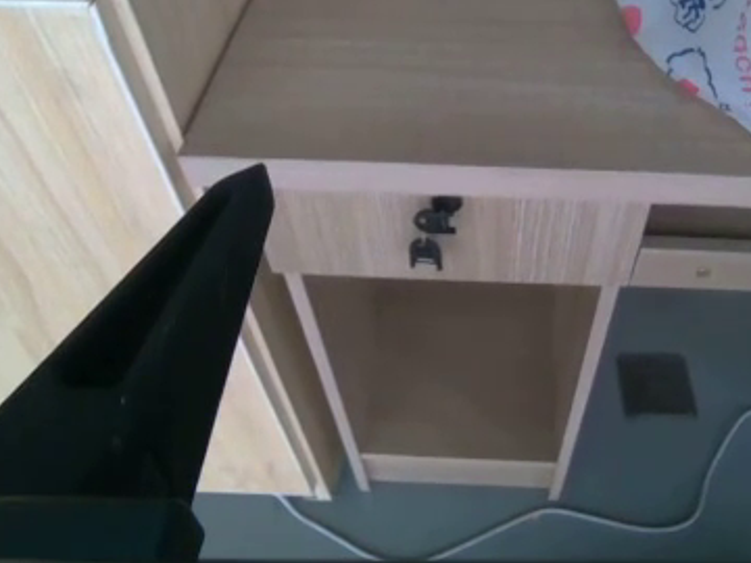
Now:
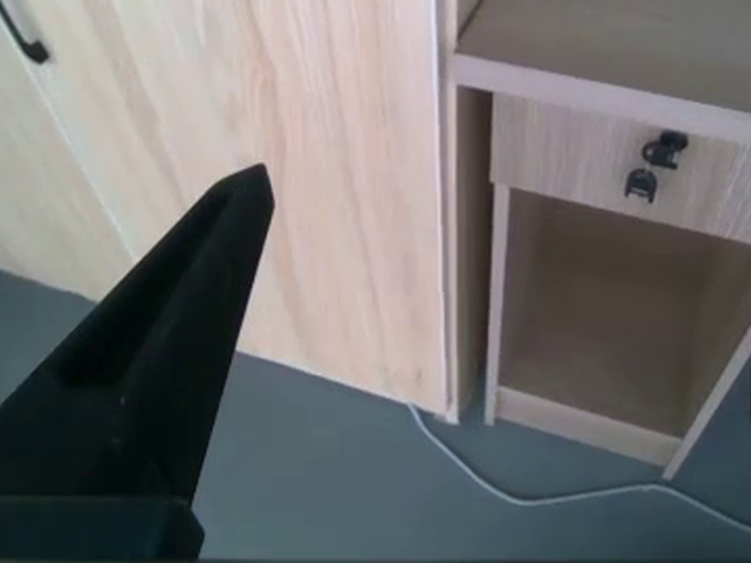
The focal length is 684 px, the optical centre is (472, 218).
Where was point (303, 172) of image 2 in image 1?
[57, 298]
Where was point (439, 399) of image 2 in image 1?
[299, 483]
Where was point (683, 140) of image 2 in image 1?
[456, 203]
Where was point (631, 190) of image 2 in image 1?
[416, 260]
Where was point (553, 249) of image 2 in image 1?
[397, 290]
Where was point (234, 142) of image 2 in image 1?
out of view
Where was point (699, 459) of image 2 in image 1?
[580, 471]
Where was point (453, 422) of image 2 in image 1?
[325, 498]
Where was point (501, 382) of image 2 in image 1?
[363, 451]
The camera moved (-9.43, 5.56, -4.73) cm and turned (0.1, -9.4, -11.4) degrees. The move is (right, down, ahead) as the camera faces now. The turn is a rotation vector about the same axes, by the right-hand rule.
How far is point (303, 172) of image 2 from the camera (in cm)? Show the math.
Match in image 1: (57, 298)
Lens distortion: small
Without the rotation = (57, 298) rotated by (-0.1, 9.4, 11.4) degrees = (190, 226)
Shift in x = 190 - 303 = -113 px
Pixels from centre = 190 - 472 = -282 px
Depth = (focal length × move right - pixels from centre × move ahead) / shift = (684 × (-9.43) - (-282) × (-4.73)) / (-113) = (-6450.12 - 1333.86) / (-113) = -7783.98 / (-113) = 68.9 cm
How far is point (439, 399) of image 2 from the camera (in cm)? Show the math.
Match in image 1: (299, 483)
Lens distortion: small
Without the rotation = (299, 483) rotated by (-0.1, 9.4, 11.4) degrees = (367, 448)
Shift in x = 367 - 439 = -72 px
Pixels from centre = 367 - 472 = -105 px
Depth = (focal length × move right - pixels from centre × move ahead) / shift = (684 × (-9.43) - (-105) × (-4.73)) / (-72) = (-6450.12 - 496.65) / (-72) = -6946.77 / (-72) = 96.5 cm
